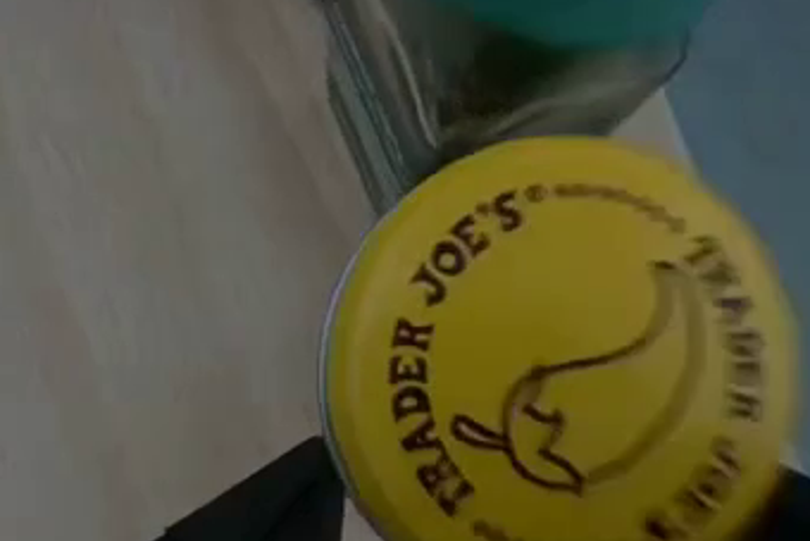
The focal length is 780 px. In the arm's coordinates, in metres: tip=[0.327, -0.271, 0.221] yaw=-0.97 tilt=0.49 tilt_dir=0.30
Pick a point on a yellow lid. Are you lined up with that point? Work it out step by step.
Yellow lid: at (561, 372)
Going straight down, the gripper lands at: (515, 470)
Error right in the picture ≈ -0.003 m
Error up in the picture ≈ 0.012 m
Picture right, in the arm's axes = (cos(yaw), sin(yaw)) = (cos(-0.97), sin(-0.97)) = (0.565, -0.825)
Picture up, in the arm's axes = (-sin(yaw), cos(yaw)) = (0.825, 0.565)
Move = error right * picture right + error up * picture up = -0.003 * (0.565, -0.825) + 0.012 * (0.825, 0.565) = (0.008, 0.009) m
Goal = tip + move = (0.327, -0.271) + (0.008, 0.009) = (0.335, -0.262) m
Distance to move = sqrt(0.008^2 + 0.009^2) = 0.012 m
Lined up (within 0.02 m)? 0.012 < 0.02, so yes
